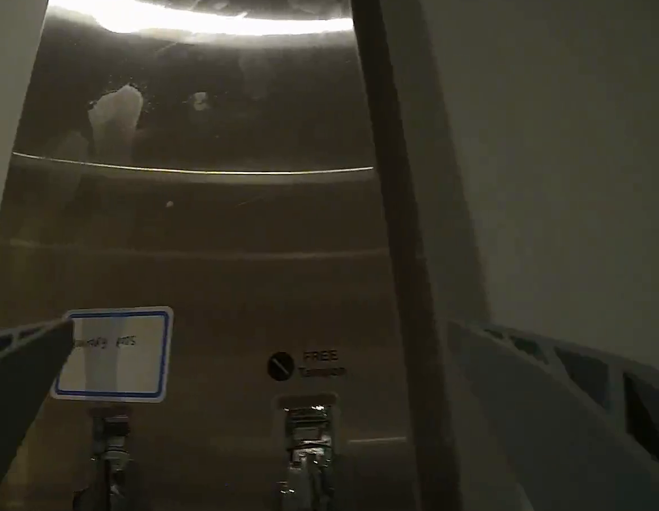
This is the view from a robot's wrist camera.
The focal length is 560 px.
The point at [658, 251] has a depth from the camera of 0.355 meters.
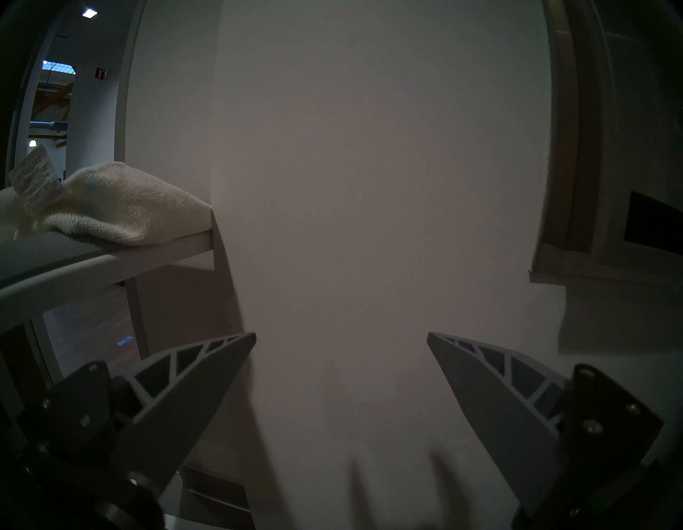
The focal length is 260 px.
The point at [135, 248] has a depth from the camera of 0.153 meters.
